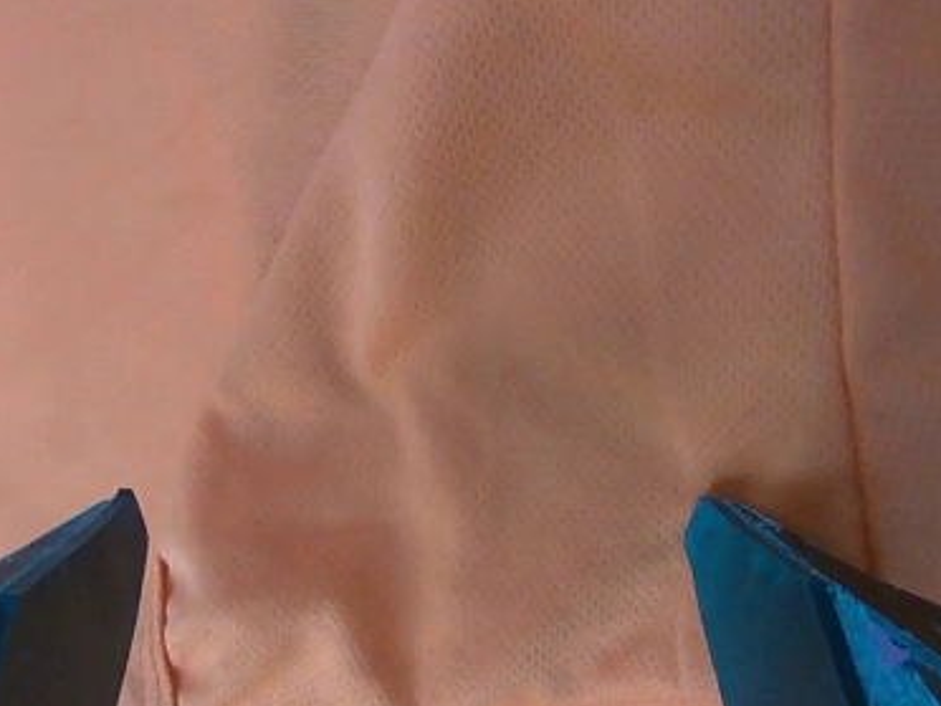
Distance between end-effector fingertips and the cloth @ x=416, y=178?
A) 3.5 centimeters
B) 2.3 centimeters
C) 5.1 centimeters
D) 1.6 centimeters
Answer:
C) 5.1 centimeters
